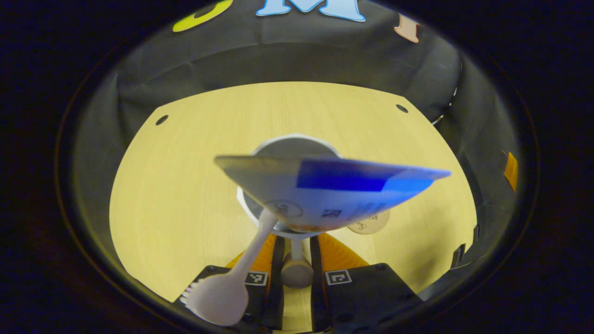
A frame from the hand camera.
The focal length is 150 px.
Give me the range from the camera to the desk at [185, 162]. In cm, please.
Its depth is about 26 centimeters.
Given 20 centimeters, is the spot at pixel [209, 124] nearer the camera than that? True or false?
false
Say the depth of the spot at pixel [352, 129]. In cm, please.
34 centimeters from the camera.
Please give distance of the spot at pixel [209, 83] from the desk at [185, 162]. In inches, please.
About 18 inches.
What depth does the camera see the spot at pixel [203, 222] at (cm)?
Depth: 20 centimeters.
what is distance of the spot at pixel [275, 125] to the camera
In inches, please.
13 inches from the camera.
